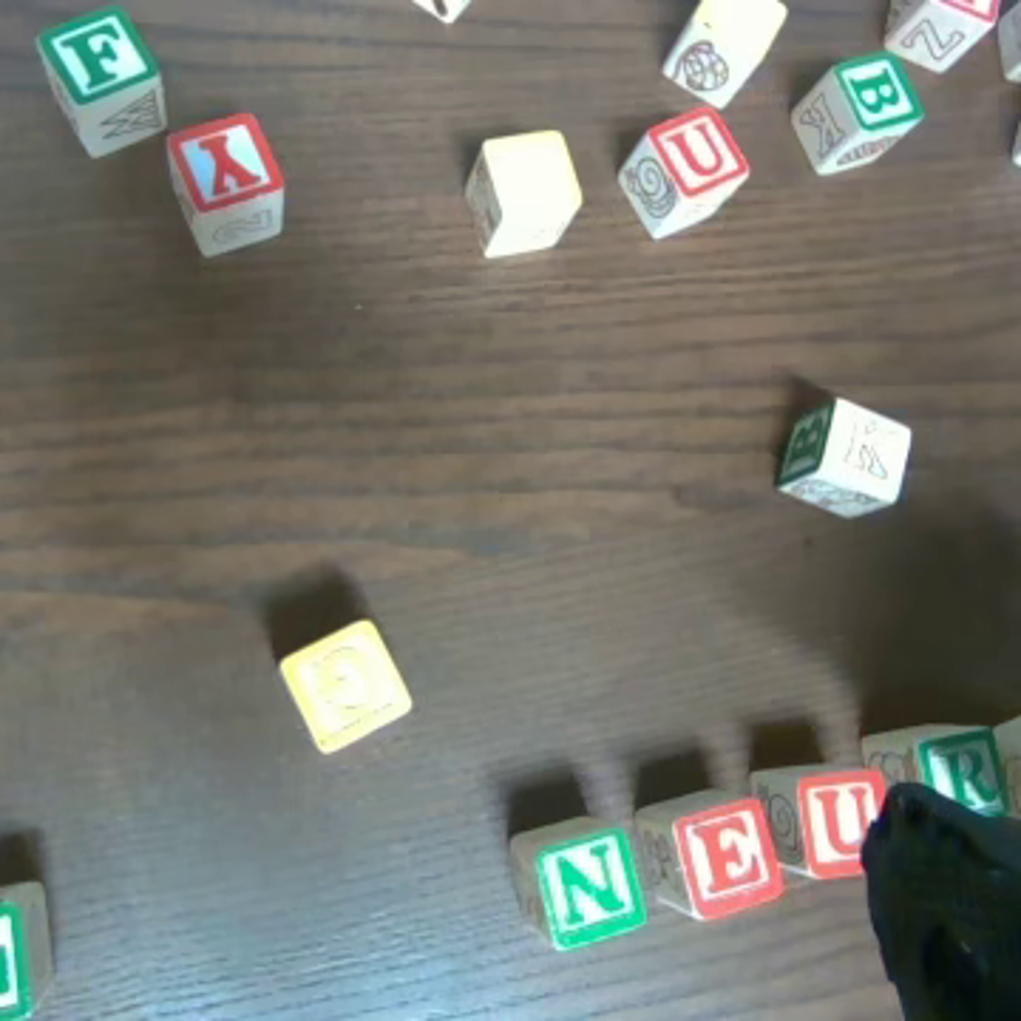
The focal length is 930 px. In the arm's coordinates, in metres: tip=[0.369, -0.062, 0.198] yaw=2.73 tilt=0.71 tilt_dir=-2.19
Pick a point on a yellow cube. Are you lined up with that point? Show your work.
Yellow cube: at (341, 684)
Spot straight below the gripper: (294, 768)
Gap right in the picture ≈ 0.011 m
Gap up in the picture ≈ 0.024 m
Picture right, in the arm's axes = (cos(yaw), sin(yaw)) = (cos(2.73), sin(2.73)) = (-0.916, 0.400)
Picture up, in the arm's axes = (-sin(yaw), cos(yaw)) = (-0.400, -0.916)
Move = gap right · picture right + gap up · picture up = 0.011 · (-0.916, 0.400) + 0.024 · (-0.400, -0.916) = (-0.020, -0.018) m
Goal = tip + move = (0.369, -0.062) + (-0.020, -0.018) = (0.349, -0.080) m
Length of the move = √((-0.020)² + (-0.018)²) = 0.027 m
Lined up (within 0.02 m)? 0.027 ≥ 0.02, so no
